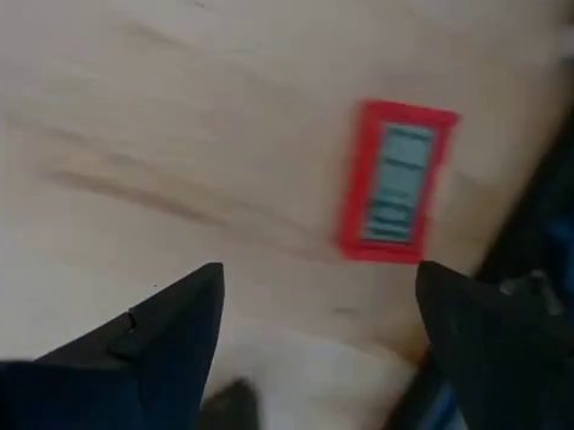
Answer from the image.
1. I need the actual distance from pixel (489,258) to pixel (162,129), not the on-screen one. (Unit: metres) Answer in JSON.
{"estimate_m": 0.151}
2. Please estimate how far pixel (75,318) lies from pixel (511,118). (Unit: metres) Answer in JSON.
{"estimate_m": 0.203}
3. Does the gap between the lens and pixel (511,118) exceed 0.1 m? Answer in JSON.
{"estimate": true}
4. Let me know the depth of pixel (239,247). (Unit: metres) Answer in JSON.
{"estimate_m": 0.165}
